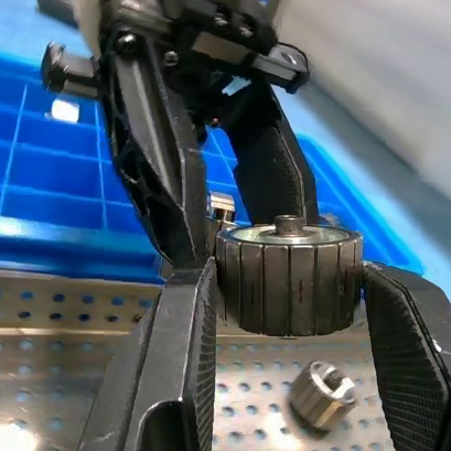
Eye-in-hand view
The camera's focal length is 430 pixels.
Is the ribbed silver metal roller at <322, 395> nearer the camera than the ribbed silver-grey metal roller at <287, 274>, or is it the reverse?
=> The ribbed silver-grey metal roller
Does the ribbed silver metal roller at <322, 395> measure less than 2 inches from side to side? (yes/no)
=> Yes
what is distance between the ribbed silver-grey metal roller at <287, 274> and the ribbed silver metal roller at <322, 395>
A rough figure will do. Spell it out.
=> Six inches
